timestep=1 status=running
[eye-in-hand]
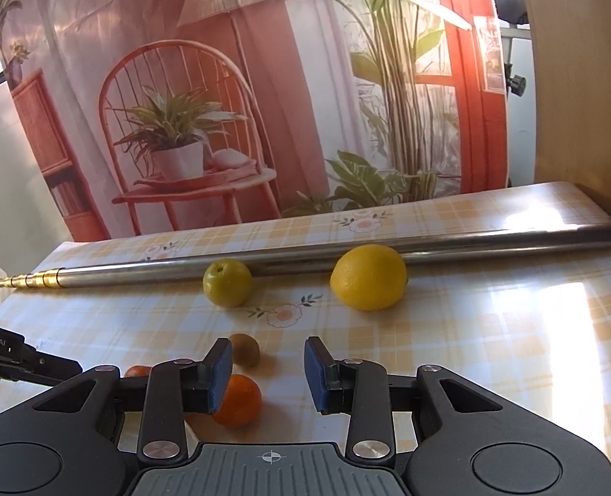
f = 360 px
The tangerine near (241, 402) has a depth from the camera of 21 cm.
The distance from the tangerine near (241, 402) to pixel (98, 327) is 23 cm.
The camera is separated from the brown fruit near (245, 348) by 26 cm.
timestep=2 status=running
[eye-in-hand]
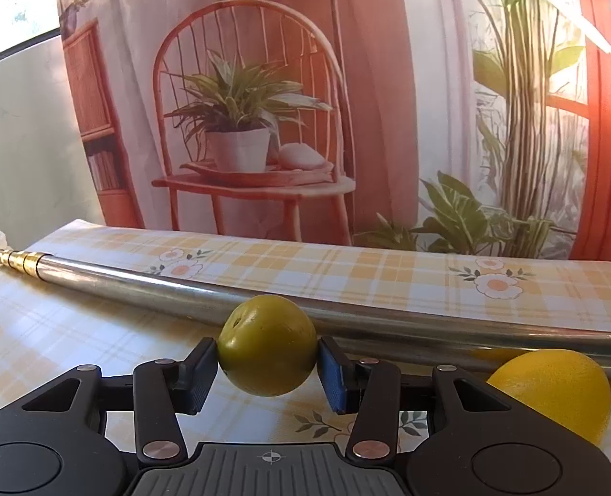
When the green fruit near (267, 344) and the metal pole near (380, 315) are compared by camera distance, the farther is the metal pole.
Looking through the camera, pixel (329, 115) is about 56 cm away.
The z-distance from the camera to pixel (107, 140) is 76 cm.
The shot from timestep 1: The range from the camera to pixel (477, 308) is 27 cm.
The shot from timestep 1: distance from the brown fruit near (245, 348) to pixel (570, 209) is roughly 41 cm
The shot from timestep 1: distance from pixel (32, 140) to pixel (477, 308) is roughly 114 cm
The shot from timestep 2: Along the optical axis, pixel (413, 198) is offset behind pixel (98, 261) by 23 cm.
